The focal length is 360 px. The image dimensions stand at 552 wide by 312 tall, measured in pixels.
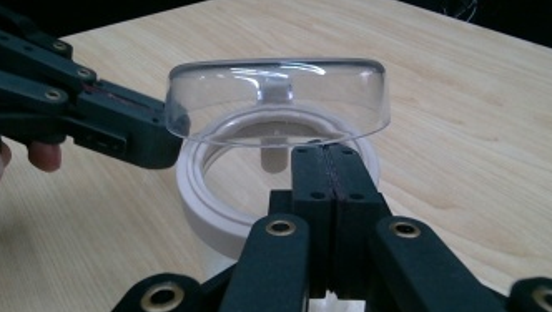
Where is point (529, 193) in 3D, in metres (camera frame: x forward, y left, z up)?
(0.249, -0.182, -0.027)

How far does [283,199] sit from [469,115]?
0.964ft

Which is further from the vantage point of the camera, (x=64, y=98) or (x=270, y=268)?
(x=64, y=98)

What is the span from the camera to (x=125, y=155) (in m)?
0.144

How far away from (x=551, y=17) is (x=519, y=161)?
143.2cm

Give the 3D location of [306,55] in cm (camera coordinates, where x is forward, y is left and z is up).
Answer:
(41.8, -3.6, 11.6)

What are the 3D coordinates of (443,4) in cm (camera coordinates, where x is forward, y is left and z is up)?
(152.3, -72.0, 65.6)

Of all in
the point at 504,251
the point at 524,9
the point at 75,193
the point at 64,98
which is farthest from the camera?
the point at 524,9

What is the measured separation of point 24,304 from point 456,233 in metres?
0.252

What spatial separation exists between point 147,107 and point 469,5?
1.928 metres

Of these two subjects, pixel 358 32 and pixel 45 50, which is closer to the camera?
pixel 45 50

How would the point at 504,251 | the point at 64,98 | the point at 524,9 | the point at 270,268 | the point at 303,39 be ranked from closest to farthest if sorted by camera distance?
the point at 270,268
the point at 64,98
the point at 504,251
the point at 303,39
the point at 524,9

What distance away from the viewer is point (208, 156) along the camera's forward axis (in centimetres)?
15.0

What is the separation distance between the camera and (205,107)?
10.0 centimetres

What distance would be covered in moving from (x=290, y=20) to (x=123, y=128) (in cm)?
40.9

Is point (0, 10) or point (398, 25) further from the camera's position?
point (398, 25)

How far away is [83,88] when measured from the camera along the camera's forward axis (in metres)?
0.149

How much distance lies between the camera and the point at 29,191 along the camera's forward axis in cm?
25.9

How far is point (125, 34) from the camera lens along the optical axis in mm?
470

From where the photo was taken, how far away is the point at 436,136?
30.0 cm

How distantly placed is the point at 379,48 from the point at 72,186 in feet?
1.158

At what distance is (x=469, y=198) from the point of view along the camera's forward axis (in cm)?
24.7

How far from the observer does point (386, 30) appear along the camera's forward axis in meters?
0.472
